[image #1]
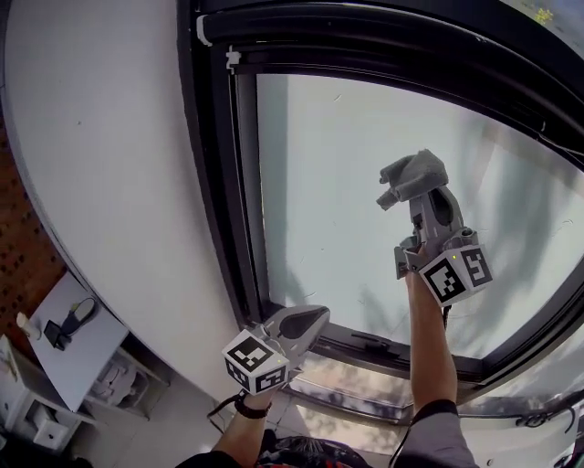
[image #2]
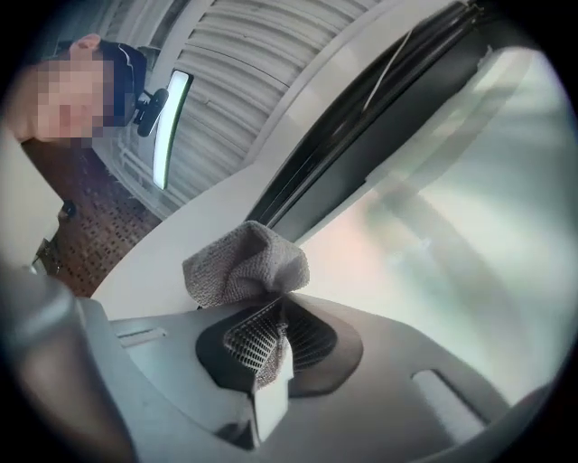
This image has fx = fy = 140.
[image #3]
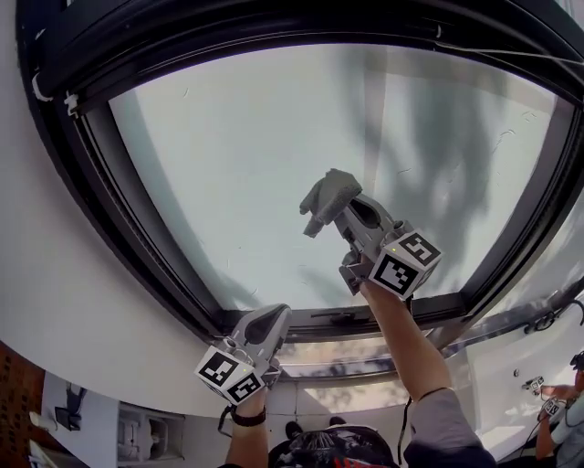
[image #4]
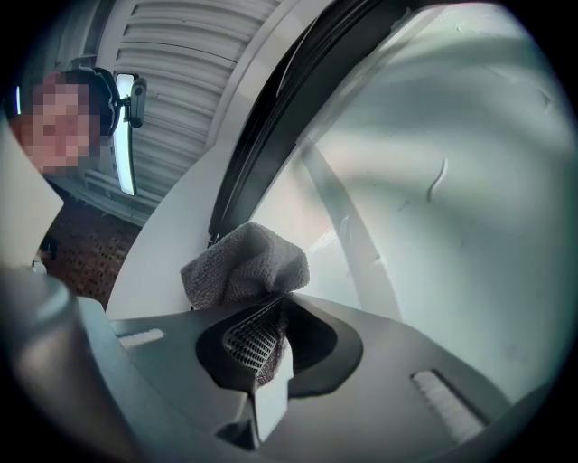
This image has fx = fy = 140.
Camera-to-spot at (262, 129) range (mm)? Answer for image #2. 996
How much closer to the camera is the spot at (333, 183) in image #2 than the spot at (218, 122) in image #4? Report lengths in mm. 724
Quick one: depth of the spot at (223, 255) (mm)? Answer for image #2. 99
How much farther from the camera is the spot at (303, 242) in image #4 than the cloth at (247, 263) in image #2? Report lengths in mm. 54
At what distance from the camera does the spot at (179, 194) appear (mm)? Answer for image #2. 1532
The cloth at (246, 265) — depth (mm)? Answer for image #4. 99
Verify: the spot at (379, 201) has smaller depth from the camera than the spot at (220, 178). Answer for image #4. Yes.
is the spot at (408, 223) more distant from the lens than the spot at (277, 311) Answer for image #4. No.
